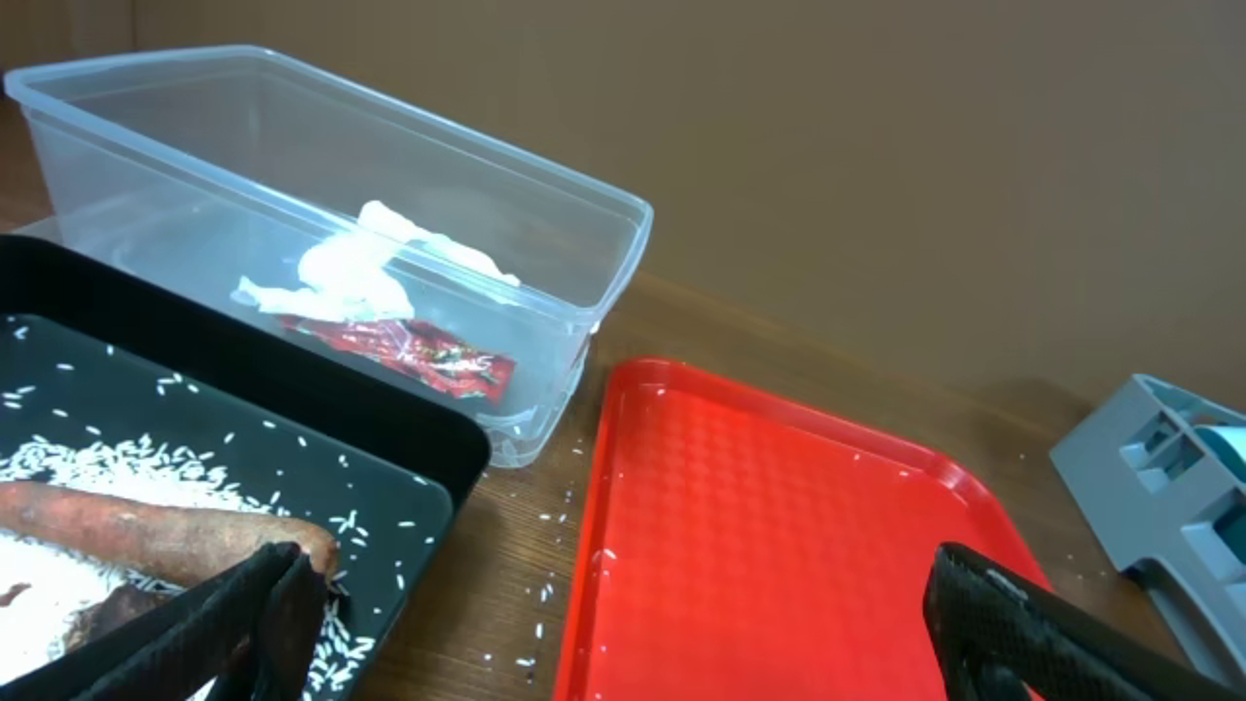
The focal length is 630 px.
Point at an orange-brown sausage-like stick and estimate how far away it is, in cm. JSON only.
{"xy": [180, 544], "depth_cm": 22.3}
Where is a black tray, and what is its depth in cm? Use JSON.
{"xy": [314, 417], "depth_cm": 31.6}
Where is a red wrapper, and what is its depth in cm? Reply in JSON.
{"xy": [421, 351], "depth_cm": 36.9}
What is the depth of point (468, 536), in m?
0.302
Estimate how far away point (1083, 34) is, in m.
0.476
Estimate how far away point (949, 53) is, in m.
0.495
